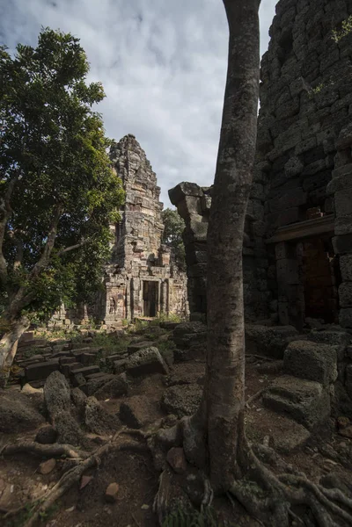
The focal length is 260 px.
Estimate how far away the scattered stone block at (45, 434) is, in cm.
299.6
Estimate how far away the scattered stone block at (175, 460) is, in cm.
239.3
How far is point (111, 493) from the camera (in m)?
2.238
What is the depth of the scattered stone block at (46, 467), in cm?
261.1
